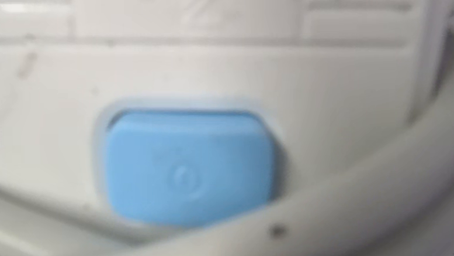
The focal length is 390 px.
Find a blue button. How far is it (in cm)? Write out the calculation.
Position in the image: (187, 163)
Opposite edges: (104, 167), (274, 170)
Size in the image = √((274 - 104)² + (170 - 167)²) = 170 px
Physical size ≈ 2.2 cm
Distance = focal length × physical size / size in the image = 390 × 2.2 / 170 = 5.0 cm
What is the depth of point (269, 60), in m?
0.048
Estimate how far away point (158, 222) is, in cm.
5.2
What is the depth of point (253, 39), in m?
0.048
